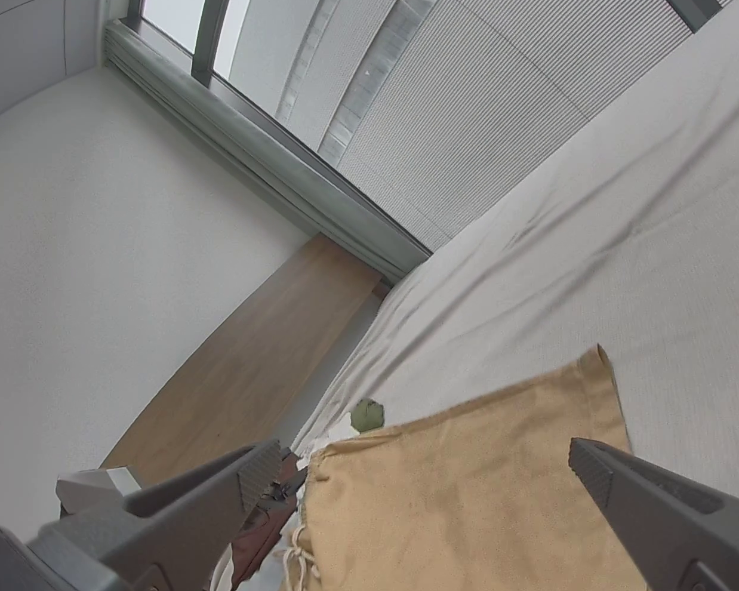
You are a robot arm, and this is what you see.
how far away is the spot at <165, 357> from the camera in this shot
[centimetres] Close to 107.6 cm.
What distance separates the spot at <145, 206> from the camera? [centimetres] About 128.5 cm.
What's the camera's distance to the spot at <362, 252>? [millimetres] It's 1471 mm away.
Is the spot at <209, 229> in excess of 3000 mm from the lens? no
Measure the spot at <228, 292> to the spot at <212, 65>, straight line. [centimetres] I get 125.9 cm.
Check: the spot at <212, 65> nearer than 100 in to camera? yes
